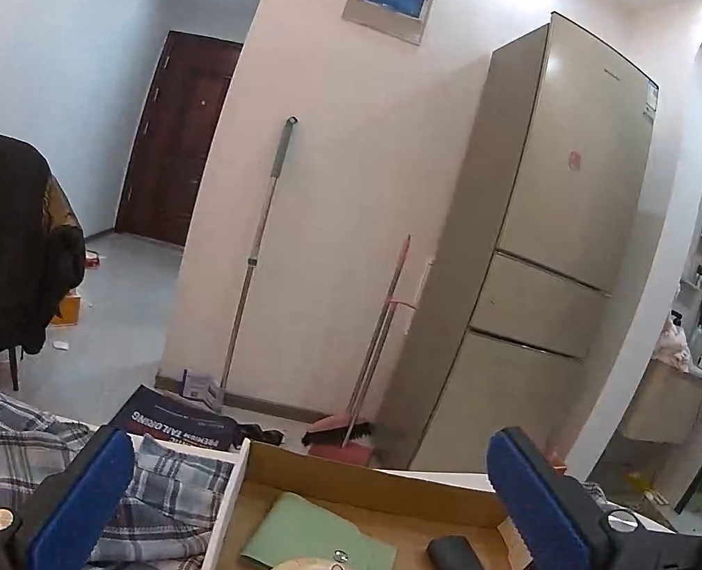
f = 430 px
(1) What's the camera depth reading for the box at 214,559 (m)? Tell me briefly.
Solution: Maybe 0.18 metres.
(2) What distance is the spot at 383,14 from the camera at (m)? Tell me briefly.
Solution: 1.44 metres or so.
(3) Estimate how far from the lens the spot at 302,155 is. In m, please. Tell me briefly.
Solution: Close to 1.53 metres.
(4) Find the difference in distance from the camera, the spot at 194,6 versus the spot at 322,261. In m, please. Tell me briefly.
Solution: Roughly 1.77 metres farther from the camera.
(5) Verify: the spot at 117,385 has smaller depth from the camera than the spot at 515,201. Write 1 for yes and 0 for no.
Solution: 0
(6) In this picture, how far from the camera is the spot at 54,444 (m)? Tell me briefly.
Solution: Around 0.21 metres.
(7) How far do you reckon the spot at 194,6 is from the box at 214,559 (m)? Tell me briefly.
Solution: Roughly 4.58 metres.
